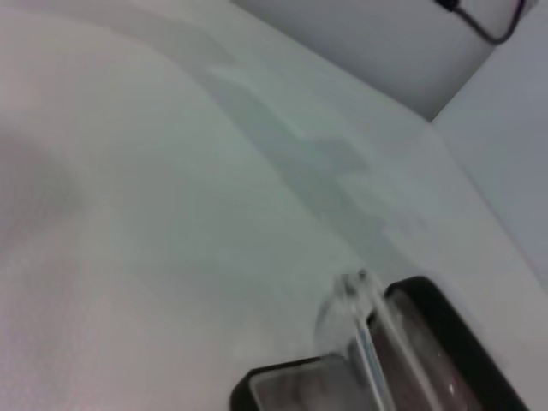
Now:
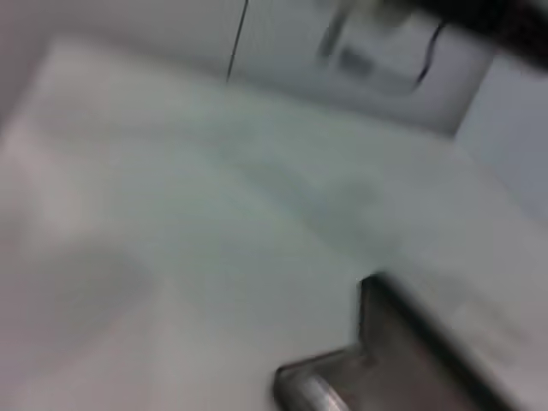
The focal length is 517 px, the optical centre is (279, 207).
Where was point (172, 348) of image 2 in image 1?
[93, 350]
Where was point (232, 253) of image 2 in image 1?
[189, 221]
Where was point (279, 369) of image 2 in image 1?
[236, 394]
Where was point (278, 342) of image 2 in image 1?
[237, 352]
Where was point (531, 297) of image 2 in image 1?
[498, 322]
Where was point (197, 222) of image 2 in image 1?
[148, 170]
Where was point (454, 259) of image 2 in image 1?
[428, 266]
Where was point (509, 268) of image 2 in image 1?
[478, 285]
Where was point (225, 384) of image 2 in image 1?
out of view
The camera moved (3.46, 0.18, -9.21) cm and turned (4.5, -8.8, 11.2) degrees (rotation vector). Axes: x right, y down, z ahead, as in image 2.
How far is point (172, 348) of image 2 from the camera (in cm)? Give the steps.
Match in image 1: (93, 350)
Lens distortion: small
Without the rotation = (93, 350) rotated by (-4.5, 8.8, -11.2) degrees = (209, 414)
Shift in y = 414 - 348 = 66 px
Pixels from centre = 414 - 207 = 207 px
Depth = (focal length * move down - pixels from centre * move ahead) / shift = (517 * 0.18 - 207 * (-9.21)) / 66 = (93.06 - (-1906.47)) / 66 = 1999.53 / 66 = 30.3 cm
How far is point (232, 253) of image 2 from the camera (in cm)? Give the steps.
Match in image 1: (189, 221)
Lens distortion: small
Without the rotation = (189, 221) rotated by (-4.5, 8.8, -11.2) degrees = (277, 271)
Shift in x = 277 - 232 = 45 px
Pixels from centre = 277 - 279 = -2 px
Depth = (focal length * move right - pixels from centre * move ahead) / shift = (517 * 3.46 - (-2) * (-9.21)) / 45 = (1788.82 - 18.42) / 45 = 1770.4 / 45 = 39.3 cm
